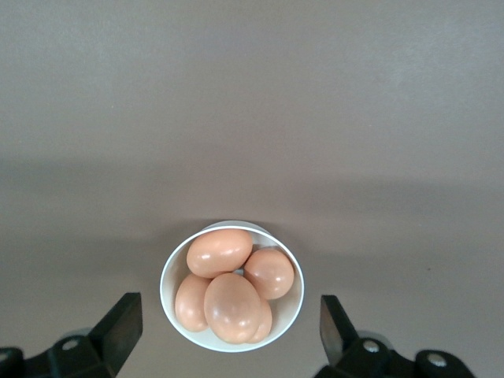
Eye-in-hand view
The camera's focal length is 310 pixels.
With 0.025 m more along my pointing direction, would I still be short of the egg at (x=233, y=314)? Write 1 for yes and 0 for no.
1

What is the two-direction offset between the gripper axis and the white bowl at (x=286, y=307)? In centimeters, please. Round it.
right by 4, then down by 5

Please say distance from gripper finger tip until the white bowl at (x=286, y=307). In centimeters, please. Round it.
12

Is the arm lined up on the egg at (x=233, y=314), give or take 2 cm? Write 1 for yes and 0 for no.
0

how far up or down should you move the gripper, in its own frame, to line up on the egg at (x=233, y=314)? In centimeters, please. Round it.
down by 4

